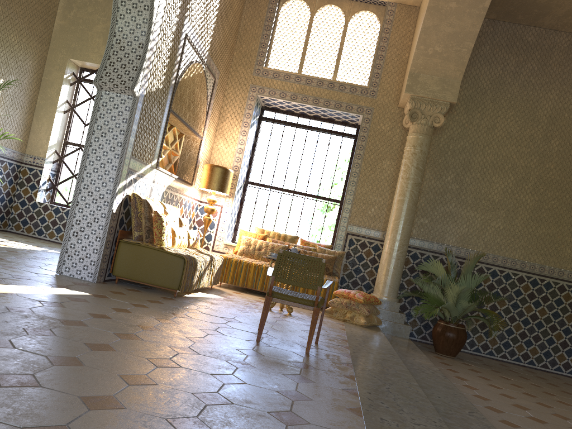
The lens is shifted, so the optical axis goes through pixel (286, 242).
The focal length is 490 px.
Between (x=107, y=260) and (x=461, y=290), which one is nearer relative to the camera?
(x=107, y=260)

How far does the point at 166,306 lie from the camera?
23.9 feet

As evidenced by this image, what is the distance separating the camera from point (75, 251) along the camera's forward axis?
8069mm

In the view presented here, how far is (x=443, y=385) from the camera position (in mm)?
7001

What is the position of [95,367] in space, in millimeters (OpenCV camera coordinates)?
(-1498, 986, 3896)

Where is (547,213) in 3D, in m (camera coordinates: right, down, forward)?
(6.47, -0.70, 12.23)

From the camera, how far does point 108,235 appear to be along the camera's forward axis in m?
8.15

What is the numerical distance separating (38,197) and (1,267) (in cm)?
667

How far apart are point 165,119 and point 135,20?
190 centimetres

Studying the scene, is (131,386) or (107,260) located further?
(107,260)

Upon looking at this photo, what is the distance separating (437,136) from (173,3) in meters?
7.13

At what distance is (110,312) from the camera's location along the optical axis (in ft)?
19.9

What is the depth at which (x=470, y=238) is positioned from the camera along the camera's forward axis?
40.6 ft

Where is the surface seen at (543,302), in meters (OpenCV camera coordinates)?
(6.33, 1.49, 12.18)

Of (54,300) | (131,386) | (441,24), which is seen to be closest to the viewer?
(131,386)

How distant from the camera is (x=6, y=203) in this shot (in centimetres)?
1320

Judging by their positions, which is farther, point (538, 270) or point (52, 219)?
point (52, 219)

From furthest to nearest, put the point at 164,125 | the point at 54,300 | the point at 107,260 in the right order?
the point at 164,125
the point at 107,260
the point at 54,300

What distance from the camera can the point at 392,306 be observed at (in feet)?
37.8

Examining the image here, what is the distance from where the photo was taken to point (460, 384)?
8.32 metres

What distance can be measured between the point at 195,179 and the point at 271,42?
172 inches

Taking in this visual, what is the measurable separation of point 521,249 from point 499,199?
1.35 metres

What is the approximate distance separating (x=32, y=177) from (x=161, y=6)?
7425 millimetres
